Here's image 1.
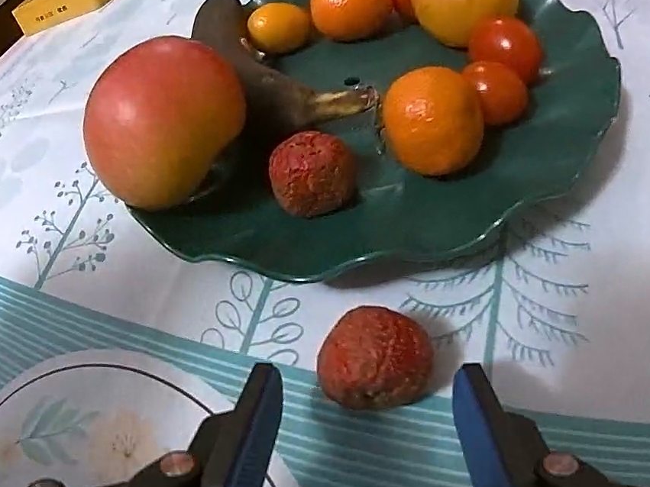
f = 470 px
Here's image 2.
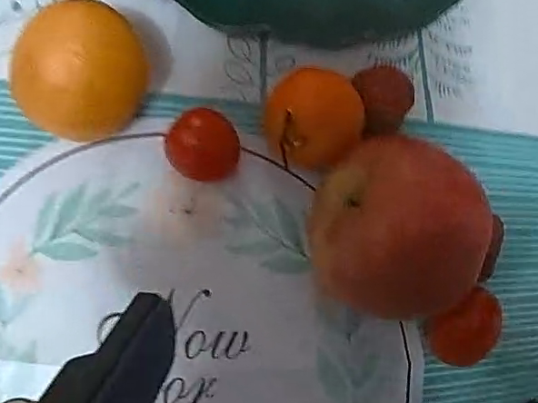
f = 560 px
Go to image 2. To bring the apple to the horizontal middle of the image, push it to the left.
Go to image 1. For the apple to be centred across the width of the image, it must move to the right.
